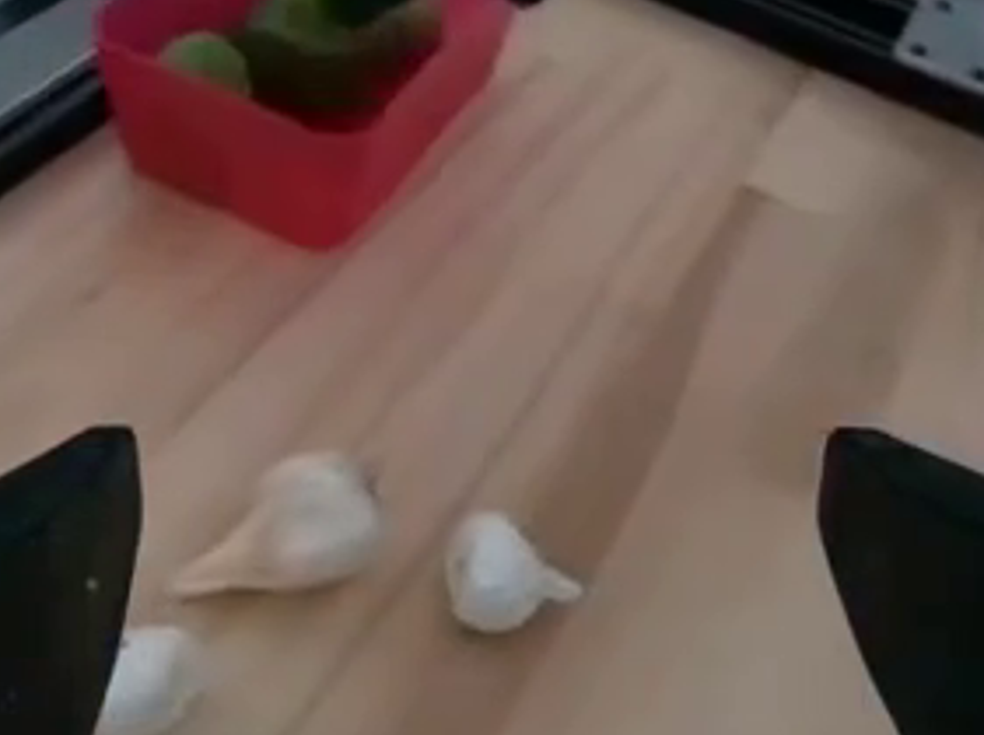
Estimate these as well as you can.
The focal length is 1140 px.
A point further along the ray from the green fruit at (201, 54) past the white garlic bulb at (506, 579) lies on which side of the white garlic bulb, left or right? Answer: Right
If you slide a sheet of paper up over the printed photo from its bottom edge, which of the white garlic bulb or the green fruit at (201, 54) gets hidden first? Answer: The white garlic bulb
Pulling the green fruit at (201, 54) toward the side edge of the photo it's farthest from: left or right? Answer: Right
